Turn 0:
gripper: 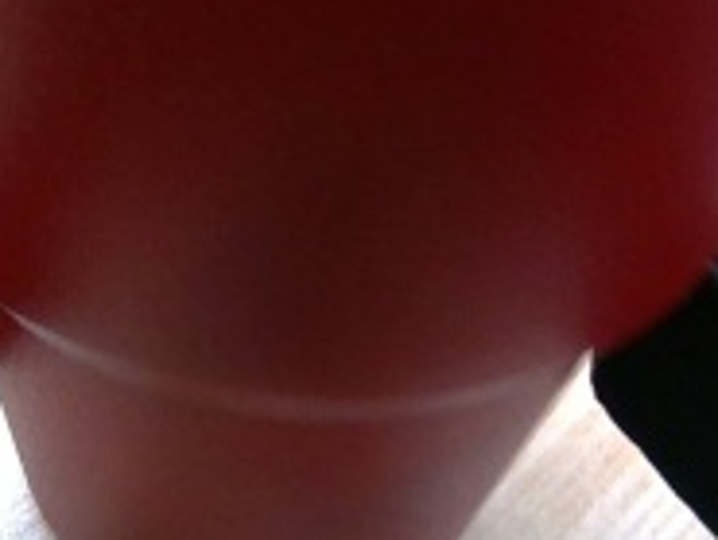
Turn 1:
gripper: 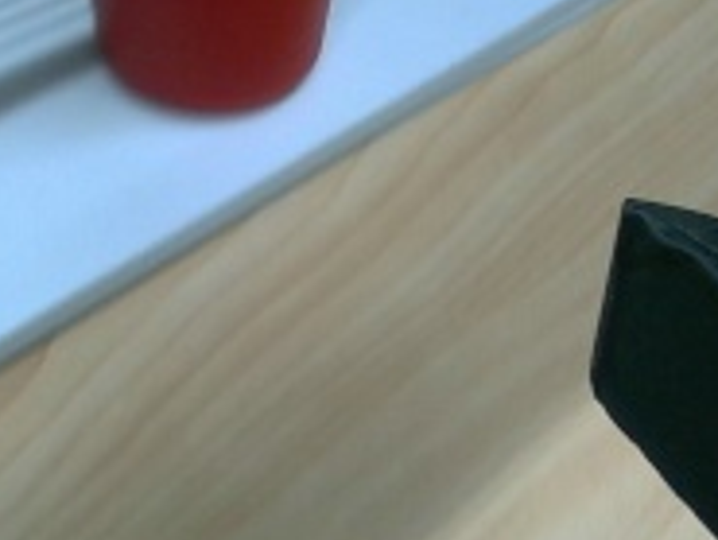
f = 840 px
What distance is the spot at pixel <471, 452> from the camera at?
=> 8.3 in
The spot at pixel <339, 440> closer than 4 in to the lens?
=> no
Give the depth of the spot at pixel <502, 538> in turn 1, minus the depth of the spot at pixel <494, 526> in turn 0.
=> 2.6 in
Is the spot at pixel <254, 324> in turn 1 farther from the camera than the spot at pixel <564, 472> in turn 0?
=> yes
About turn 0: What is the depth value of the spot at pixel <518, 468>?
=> 5.5 in
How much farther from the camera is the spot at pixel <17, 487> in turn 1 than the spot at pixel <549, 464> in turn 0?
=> 1.6 in
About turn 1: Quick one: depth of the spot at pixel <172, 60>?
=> 9.5 in
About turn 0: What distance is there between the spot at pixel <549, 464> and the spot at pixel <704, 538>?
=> 1.0 in
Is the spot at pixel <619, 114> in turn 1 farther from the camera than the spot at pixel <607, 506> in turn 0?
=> yes
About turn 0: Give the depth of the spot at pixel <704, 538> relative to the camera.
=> 5.5 in
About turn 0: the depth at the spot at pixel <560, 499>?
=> 5.4 in
